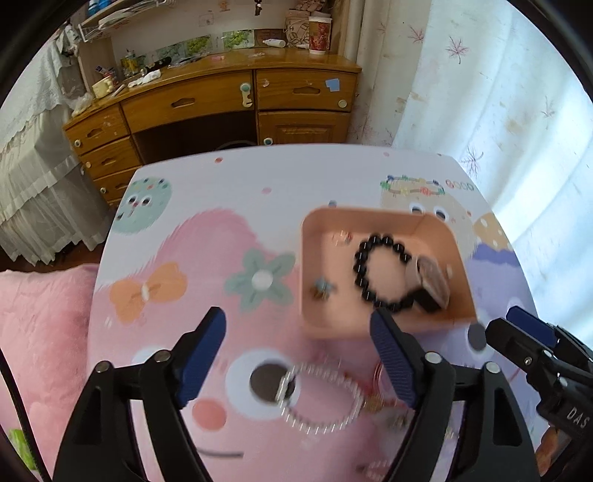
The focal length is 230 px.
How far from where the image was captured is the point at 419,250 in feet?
0.852

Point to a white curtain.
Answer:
[500, 92]

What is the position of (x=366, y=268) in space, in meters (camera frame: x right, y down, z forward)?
(0.075, 0.018, 0.233)

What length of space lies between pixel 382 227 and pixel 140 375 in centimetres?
25.9

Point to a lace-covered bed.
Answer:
(33, 155)

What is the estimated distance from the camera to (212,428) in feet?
0.503

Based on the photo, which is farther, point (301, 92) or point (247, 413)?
point (301, 92)

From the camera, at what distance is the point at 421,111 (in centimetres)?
37.6

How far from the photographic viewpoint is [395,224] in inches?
9.73

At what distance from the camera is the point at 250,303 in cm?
22.1

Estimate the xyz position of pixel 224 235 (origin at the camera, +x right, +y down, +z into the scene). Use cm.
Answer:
(-8.4, -1.9, 26.3)

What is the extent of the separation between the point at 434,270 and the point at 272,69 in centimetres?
70.0

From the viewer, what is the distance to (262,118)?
0.691m

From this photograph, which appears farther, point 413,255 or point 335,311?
point 413,255

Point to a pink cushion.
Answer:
(40, 333)

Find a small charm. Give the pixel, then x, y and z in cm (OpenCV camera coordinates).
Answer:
(322, 289), at (2.6, 3.6, 21.8)

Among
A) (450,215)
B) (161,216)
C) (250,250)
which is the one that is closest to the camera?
(250,250)

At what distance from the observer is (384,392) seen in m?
0.176

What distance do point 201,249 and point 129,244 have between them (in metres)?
0.115

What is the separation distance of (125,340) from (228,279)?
14.4cm

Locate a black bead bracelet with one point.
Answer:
(370, 259)

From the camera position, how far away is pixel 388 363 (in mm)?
85

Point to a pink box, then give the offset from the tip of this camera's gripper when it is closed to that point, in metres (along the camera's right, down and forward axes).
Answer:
(333,263), offset (0.042, -0.022, 0.115)
